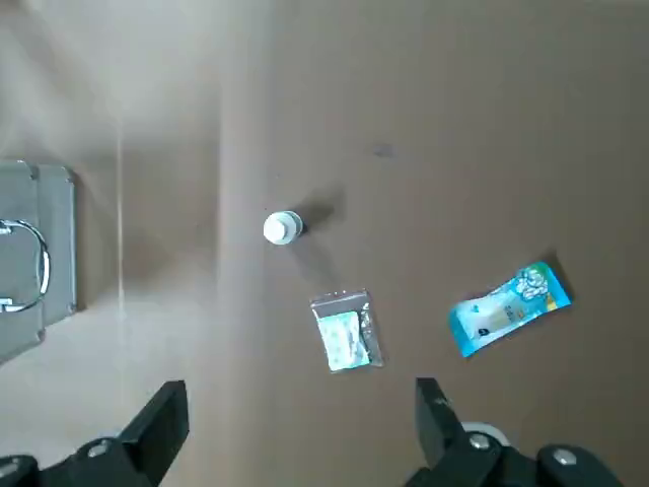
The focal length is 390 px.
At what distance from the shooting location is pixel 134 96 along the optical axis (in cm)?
61.4

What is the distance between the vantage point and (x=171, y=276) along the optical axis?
2.117 feet

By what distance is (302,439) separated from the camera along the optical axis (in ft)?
2.158

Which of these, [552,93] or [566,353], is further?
[566,353]

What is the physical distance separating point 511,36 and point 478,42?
0.150 ft

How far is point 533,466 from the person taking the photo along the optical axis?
0.094 m

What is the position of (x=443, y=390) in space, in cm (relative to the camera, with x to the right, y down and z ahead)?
(18.7, 23.0, 62.1)

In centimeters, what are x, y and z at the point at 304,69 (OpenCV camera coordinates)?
(-3.1, -26.1, 58.2)

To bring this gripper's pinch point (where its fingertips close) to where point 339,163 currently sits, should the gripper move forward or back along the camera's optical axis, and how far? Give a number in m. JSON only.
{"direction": "forward", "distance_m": 0.438}

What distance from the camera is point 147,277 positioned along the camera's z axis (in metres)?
0.650

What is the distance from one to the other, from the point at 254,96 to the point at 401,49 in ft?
0.745

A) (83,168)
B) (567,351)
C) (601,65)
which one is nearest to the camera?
(601,65)

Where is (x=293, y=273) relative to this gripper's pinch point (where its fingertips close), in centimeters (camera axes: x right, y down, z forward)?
(-4.2, -1.0, 46.7)

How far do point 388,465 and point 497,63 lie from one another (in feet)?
2.117

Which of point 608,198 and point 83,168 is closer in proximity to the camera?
point 608,198

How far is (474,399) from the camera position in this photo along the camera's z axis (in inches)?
24.33

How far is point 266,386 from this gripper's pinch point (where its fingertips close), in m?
0.536

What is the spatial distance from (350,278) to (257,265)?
150mm

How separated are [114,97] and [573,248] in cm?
74.0

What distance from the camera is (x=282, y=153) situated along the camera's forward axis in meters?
0.601

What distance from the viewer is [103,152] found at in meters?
0.630

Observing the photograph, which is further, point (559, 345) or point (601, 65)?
point (559, 345)

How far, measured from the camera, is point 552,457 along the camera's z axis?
9.0cm

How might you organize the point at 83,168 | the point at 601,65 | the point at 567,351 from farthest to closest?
1. the point at 83,168
2. the point at 567,351
3. the point at 601,65

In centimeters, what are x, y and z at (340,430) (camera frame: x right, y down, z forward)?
(2.4, 30.8, 64.9)

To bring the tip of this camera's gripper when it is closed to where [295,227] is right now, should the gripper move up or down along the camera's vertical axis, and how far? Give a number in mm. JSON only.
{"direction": "up", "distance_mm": 79}

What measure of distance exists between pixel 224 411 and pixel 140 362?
168mm
